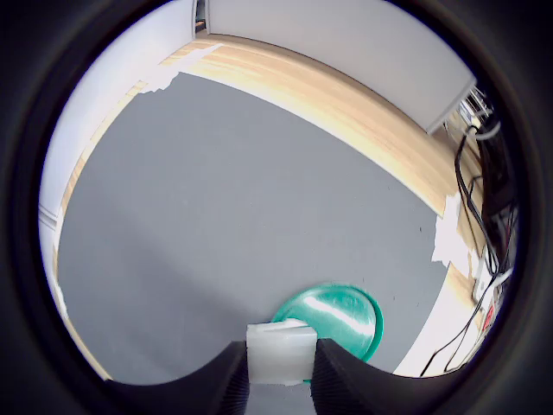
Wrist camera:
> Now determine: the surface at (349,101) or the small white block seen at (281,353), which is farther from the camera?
The surface at (349,101).
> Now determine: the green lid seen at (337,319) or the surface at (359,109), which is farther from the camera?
The surface at (359,109).
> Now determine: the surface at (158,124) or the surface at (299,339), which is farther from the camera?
The surface at (158,124).
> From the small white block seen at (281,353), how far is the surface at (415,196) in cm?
Approx. 17.6cm.
